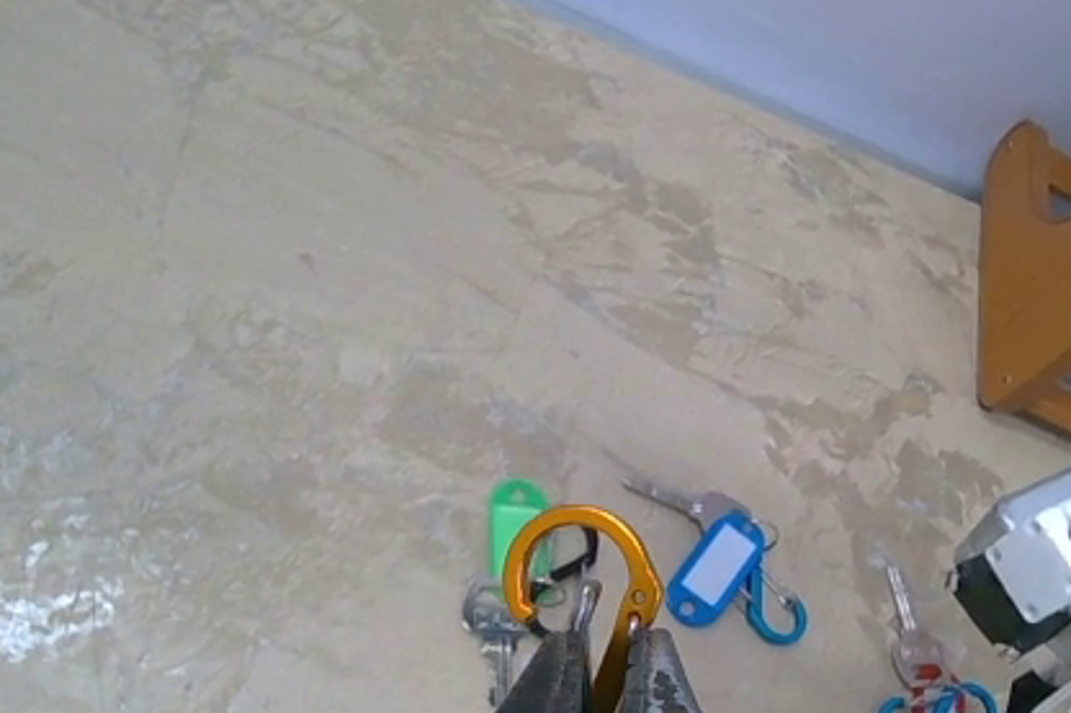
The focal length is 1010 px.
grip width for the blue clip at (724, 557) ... 0.9 inches
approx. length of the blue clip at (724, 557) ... 1.8 inches
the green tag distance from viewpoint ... 14.4 inches
